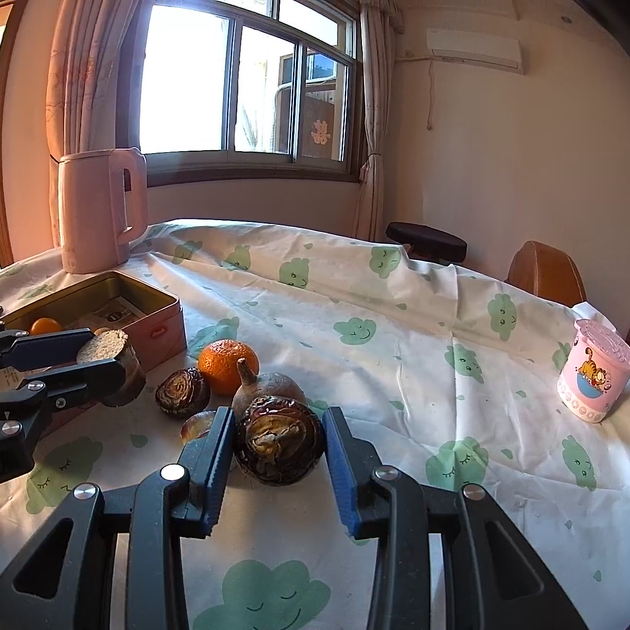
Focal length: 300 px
Edge to edge, how wide is the dark wrinkled fruit at 279,438?
Answer:
Approximately 0.033 m.
the depth at the dark wrinkled fruit at 279,438?
Answer:
Approximately 0.104 m.
